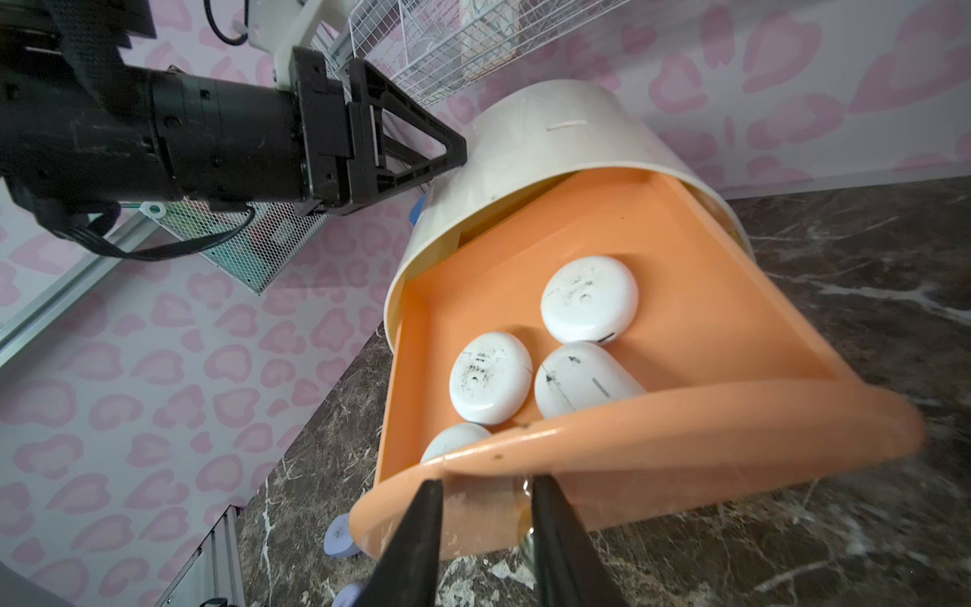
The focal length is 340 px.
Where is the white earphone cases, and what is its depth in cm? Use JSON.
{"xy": [588, 300], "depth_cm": 16.4}
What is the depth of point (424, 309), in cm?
25.8
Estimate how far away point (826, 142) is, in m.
0.346
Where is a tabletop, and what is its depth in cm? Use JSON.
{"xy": [841, 525], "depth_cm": 20.9}
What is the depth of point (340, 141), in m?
0.174
